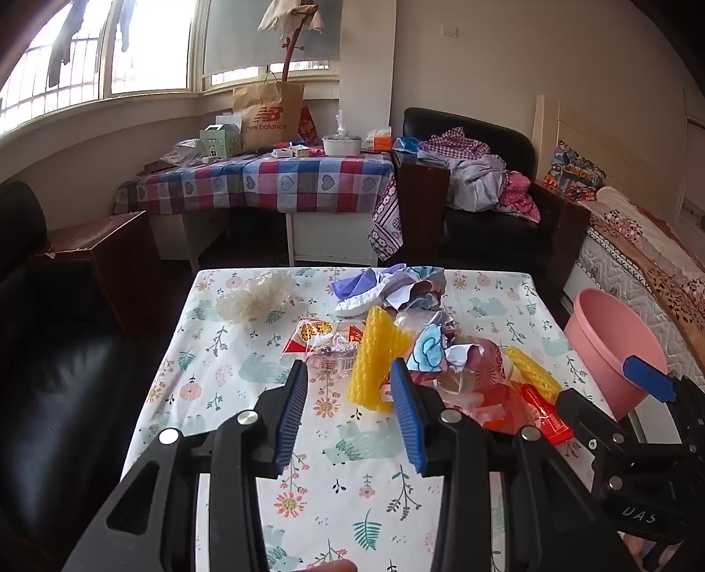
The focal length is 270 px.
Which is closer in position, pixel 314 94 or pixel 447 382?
pixel 447 382

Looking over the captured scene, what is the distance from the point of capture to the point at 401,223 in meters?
0.957

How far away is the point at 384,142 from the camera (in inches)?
46.74

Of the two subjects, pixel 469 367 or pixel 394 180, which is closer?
pixel 469 367

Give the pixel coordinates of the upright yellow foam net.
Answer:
[375, 361]

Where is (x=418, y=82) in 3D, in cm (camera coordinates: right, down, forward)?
(37.7, -118.3, 120.8)

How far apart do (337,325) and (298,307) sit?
0.058 m

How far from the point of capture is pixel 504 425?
16.7 cm

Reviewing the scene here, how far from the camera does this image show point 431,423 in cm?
7.4

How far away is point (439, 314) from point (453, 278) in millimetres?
187

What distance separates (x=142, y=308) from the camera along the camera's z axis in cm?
46.0

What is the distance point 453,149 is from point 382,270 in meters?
1.154

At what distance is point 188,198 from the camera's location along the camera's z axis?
954 mm

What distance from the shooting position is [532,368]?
0.206 meters

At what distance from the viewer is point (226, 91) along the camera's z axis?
126.2 centimetres

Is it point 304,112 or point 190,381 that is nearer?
point 190,381

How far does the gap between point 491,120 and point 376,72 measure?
0.735 meters

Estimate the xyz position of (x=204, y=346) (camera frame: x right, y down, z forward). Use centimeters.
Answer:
(-16.2, 6.4, 26.1)
